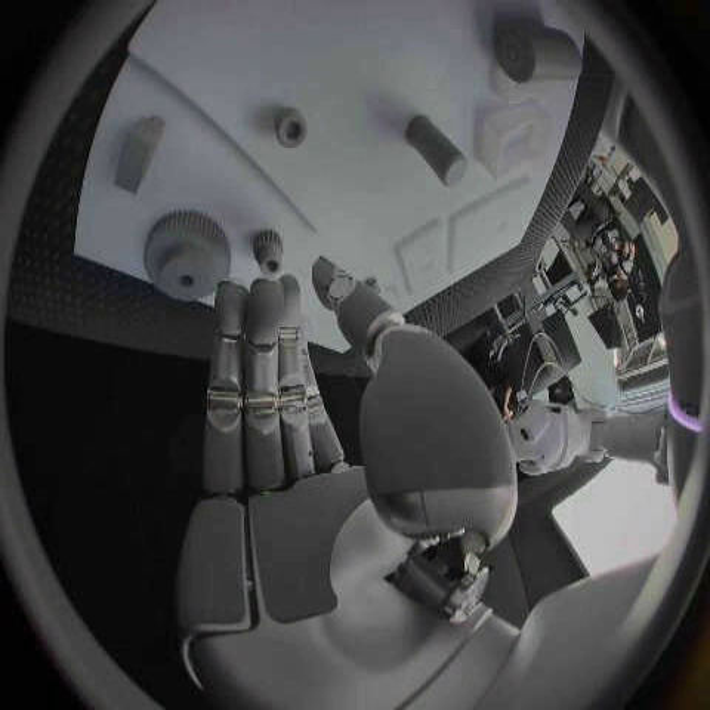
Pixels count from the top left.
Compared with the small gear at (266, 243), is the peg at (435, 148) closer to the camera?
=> Yep.
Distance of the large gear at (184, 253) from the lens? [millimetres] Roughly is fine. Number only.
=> 86
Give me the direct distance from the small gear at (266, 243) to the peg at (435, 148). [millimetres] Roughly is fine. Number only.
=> 109
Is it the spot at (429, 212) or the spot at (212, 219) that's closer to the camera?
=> spot at (212, 219)
